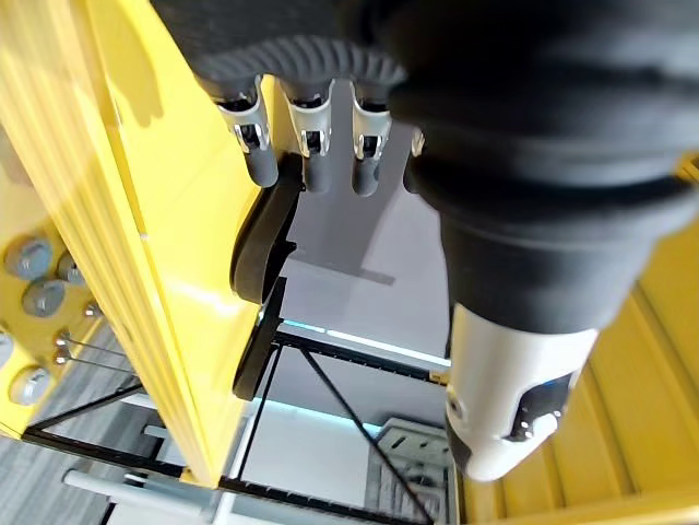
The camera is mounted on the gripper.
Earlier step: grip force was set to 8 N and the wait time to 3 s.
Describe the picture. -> A robot hand with black and white fingers reaches in between yellow panels, with black curved parts and a black frame nearby.
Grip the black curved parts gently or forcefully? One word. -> Gently
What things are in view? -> A black and white robot hand, yellow panels, black curved parts, a black metal frame and some round silver pieces are in view.
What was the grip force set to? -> The grip force was set to 8 N.
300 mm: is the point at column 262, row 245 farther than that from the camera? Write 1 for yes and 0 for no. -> 1
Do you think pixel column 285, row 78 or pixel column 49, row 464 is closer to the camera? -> pixel column 285, row 78
